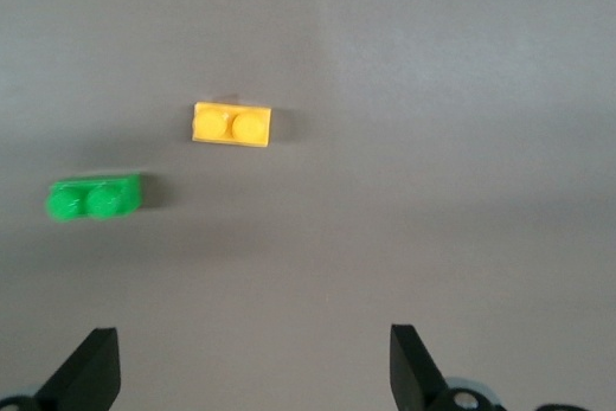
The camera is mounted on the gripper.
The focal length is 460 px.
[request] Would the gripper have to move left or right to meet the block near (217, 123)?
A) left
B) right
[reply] A)
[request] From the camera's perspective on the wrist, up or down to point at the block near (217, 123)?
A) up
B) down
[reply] A)
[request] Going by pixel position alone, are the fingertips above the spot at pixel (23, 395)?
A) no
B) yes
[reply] B)
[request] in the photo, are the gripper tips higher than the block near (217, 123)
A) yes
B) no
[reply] B)
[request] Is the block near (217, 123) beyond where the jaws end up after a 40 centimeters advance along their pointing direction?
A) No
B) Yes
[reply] A)
